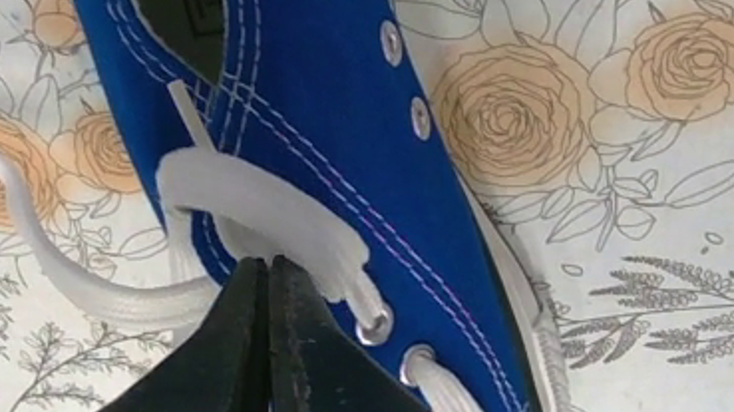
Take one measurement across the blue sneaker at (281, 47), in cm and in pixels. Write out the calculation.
Actual size ~ 5.9 cm
Endpoints: (114, 112), (391, 5)
Size in pixels = sqrt((391 - 114)**2 + (112 - 5)**2) = 297 px
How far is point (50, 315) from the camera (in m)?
0.280
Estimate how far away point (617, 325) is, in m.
0.230
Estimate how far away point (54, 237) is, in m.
0.263
